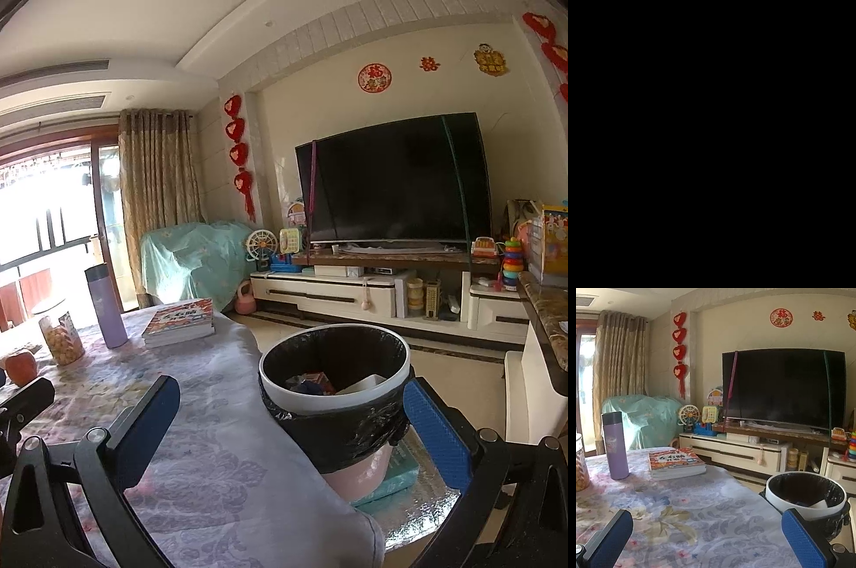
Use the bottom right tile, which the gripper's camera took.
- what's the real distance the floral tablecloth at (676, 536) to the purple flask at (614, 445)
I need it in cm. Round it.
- about 32 centimetres
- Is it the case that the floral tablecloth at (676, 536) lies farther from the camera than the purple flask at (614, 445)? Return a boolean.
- false
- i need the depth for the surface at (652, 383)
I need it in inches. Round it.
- about 107 inches
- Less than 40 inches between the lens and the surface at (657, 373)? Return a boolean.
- false
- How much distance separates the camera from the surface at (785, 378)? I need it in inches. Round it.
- about 59 inches
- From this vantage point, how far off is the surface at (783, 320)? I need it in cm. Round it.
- about 158 centimetres
